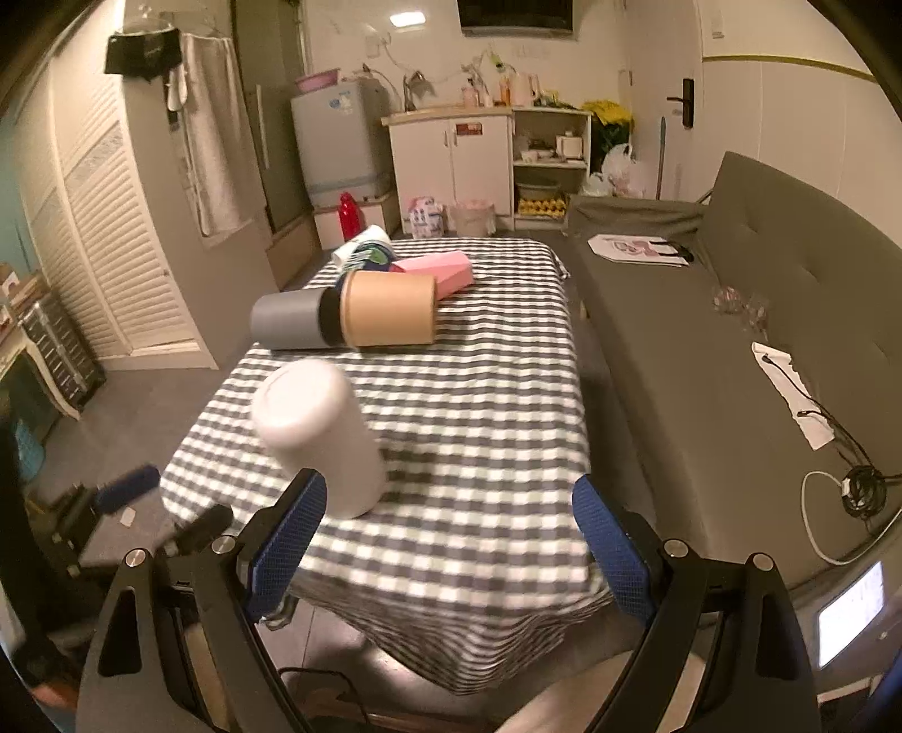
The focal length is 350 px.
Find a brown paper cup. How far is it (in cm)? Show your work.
Location: (387, 309)
Endpoints: (340, 308), (434, 308)
Size in pixels = 434 - 340 = 94 px
Real size ≈ 9.2 cm
Depth = focal length × real size / size in pixels = 350 × 9.2 / 94 = 34.3 cm
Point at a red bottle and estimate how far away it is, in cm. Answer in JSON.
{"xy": [349, 212], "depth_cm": 181.1}
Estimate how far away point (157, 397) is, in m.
1.14
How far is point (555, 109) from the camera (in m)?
1.52
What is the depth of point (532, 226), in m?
1.99
